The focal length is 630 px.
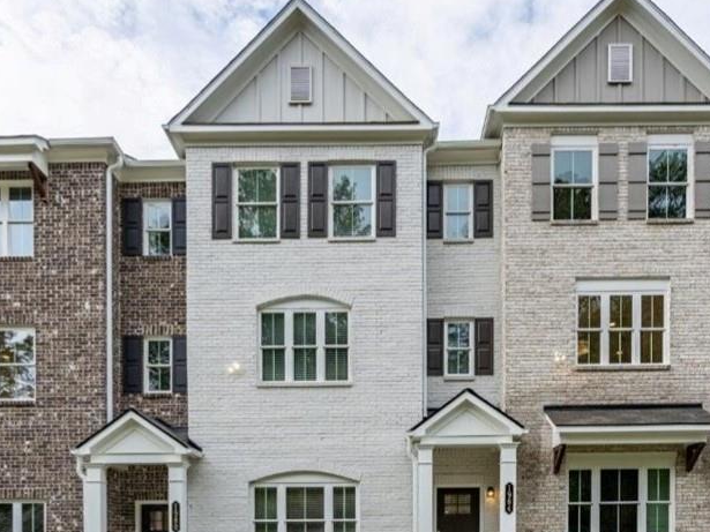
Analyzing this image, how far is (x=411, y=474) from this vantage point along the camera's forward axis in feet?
42.7

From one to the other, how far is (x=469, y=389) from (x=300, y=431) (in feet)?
11.9

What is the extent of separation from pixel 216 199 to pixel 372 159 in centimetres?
344

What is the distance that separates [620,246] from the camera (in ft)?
43.2

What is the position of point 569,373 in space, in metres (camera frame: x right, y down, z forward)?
(4.55, 2.27, 13.11)

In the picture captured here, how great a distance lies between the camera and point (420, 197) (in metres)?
13.5

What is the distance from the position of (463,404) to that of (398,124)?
598cm

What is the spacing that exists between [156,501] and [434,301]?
747 cm

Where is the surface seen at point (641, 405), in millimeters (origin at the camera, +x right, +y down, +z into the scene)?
(6008, 2929, 12897)

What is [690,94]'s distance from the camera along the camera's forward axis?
13190 mm

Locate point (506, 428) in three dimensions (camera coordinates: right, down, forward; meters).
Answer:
(3.00, 3.22, 12.31)

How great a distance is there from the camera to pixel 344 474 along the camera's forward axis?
1312 cm

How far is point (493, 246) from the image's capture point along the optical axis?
45.8 ft

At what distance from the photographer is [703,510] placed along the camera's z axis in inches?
494

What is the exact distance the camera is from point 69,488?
13589mm

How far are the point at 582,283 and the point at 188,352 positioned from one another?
8.51m

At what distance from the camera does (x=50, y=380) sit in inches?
548

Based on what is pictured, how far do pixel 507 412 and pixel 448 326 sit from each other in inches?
89.8
